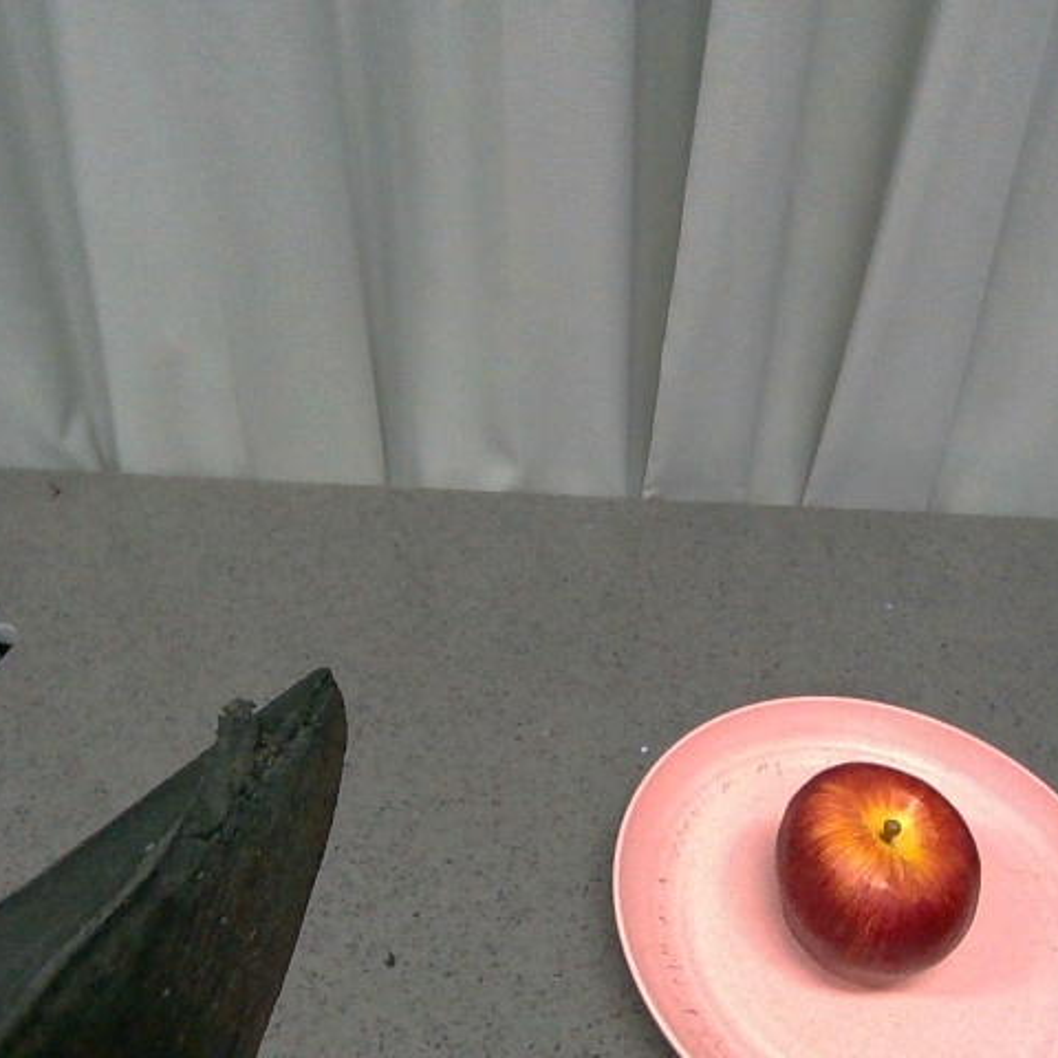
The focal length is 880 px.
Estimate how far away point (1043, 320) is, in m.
0.618
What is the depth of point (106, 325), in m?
0.627
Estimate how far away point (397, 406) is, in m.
0.673
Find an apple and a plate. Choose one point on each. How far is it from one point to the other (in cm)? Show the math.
Apple: pixel (876, 849), depth ~ 33.9 cm
Plate: pixel (1043, 981), depth ~ 36.6 cm
Difference across the image ~ 10.3 cm
Depth difference = 36.6 - 33.9 = 2.7 cm
Straight-line distance = sqrt(difference across the image**2 + depth difference**2) = sqrt(10.3**2 + 2.7**2) = 10.6 cm
